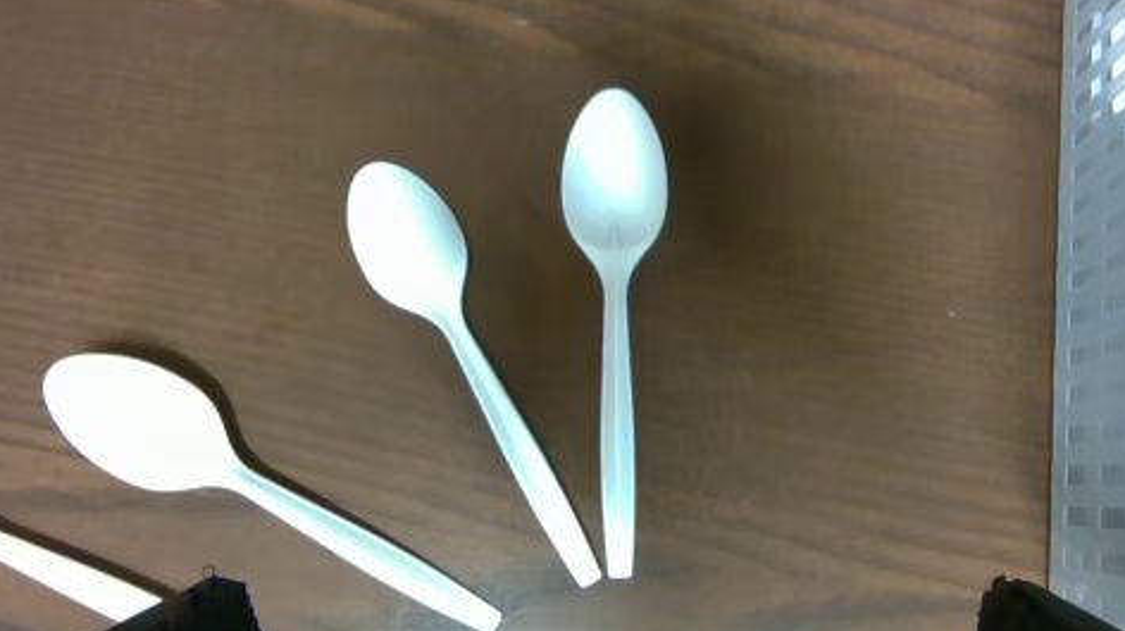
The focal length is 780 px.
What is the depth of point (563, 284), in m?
0.28
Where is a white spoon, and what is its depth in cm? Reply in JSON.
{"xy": [616, 160], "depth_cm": 27.4}
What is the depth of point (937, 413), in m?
0.27
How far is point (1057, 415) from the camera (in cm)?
27.0
